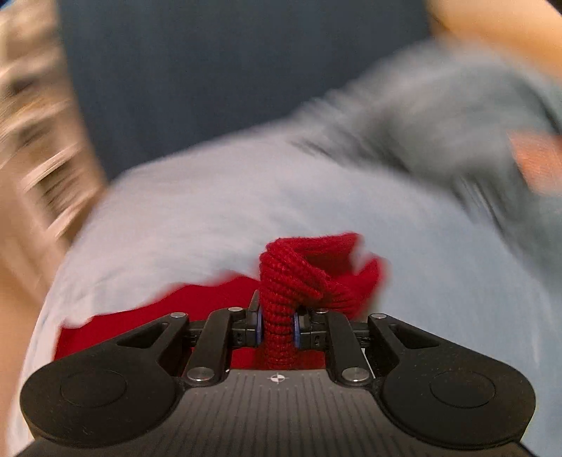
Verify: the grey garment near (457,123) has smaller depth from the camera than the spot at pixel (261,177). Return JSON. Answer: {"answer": true}
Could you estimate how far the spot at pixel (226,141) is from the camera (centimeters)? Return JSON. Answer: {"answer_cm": 113.4}
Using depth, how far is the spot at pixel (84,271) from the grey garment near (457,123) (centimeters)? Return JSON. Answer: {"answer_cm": 92.0}
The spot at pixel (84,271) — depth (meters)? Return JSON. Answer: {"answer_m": 0.515}
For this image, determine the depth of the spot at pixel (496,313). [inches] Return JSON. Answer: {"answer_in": 10.4}
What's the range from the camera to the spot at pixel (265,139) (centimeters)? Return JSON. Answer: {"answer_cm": 104.7}
